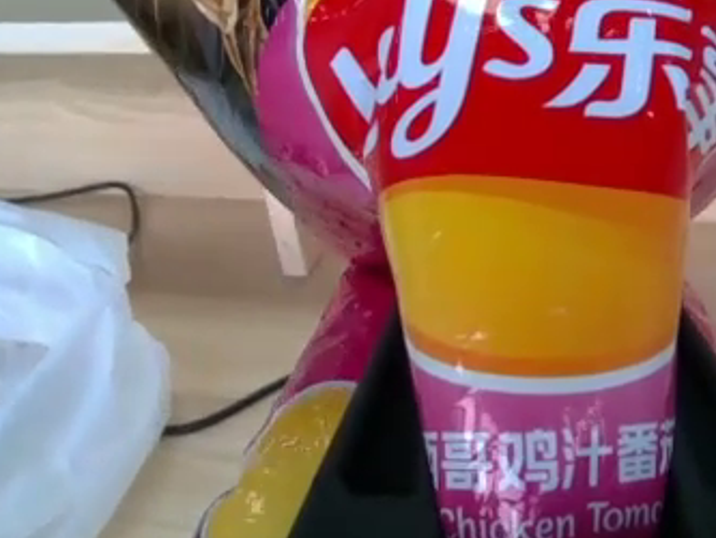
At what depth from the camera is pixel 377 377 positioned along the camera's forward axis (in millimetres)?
93

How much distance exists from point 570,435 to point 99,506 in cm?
31.1

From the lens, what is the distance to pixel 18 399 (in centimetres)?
32.4

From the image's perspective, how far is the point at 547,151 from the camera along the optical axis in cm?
6.5

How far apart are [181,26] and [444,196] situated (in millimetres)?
65

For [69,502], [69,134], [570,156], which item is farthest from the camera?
[69,134]

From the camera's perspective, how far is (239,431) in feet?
1.277

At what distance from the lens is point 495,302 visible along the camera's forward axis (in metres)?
0.067

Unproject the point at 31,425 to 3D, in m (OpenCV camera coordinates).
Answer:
(-0.137, 0.067, 0.323)

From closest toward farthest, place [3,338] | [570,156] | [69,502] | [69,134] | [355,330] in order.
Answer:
[570,156], [355,330], [69,502], [3,338], [69,134]

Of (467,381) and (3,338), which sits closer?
(467,381)

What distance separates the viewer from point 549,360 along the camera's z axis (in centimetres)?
6.6

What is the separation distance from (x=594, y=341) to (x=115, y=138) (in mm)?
601

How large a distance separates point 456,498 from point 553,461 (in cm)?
1.1

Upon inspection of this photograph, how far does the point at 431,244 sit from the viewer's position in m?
0.071

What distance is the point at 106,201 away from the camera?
64.9 centimetres

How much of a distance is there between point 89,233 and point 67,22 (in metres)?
0.139

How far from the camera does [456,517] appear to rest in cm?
7.1

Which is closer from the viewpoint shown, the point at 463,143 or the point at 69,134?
the point at 463,143

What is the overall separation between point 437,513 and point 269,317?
40.5cm

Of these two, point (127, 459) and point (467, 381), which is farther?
point (127, 459)

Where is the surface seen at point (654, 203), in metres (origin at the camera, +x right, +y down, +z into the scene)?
(0.029, -0.006, 0.065)

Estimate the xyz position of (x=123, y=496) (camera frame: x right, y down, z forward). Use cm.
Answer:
(-11.4, 11.3, 36.5)
